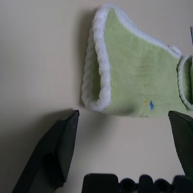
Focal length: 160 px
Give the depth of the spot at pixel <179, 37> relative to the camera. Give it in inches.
15.1 in.
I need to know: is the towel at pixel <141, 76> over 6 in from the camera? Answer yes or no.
Yes.
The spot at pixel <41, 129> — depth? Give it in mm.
120 mm.
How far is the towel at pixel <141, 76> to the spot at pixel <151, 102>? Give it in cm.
3.6 cm.
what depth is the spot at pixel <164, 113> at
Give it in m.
0.221 m.
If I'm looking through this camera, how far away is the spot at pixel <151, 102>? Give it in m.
0.197 m.
